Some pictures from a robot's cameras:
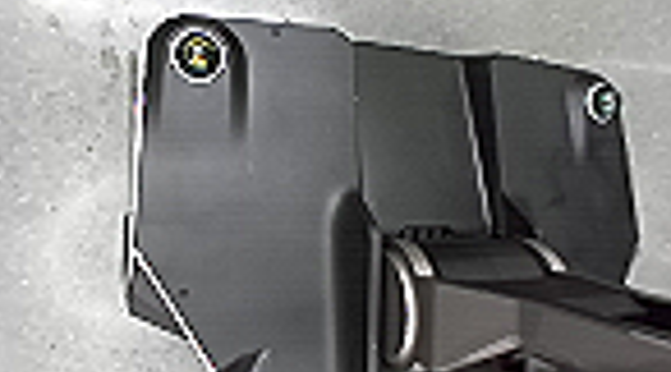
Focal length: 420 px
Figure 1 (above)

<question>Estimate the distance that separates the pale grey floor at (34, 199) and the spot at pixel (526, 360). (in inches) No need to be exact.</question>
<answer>27 inches</answer>
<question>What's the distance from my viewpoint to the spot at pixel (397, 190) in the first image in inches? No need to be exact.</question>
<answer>20 inches</answer>
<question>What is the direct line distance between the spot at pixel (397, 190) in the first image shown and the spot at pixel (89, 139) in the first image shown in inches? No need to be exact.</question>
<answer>19 inches</answer>
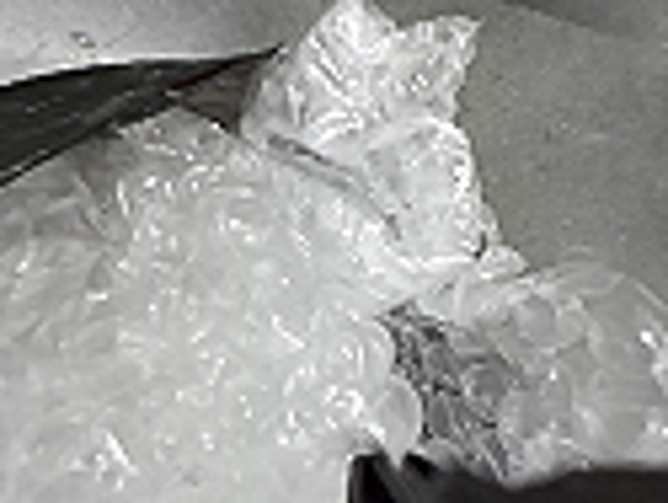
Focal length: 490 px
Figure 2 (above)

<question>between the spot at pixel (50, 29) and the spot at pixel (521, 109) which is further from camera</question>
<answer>The spot at pixel (521, 109)</answer>
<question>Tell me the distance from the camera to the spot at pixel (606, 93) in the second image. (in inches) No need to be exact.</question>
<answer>53 inches</answer>
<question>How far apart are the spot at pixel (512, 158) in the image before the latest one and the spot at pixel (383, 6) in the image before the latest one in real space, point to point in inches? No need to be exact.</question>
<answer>18 inches</answer>
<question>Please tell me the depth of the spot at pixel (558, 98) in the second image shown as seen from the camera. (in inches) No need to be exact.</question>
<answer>49 inches</answer>
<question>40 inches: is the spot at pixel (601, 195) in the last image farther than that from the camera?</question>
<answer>Yes</answer>
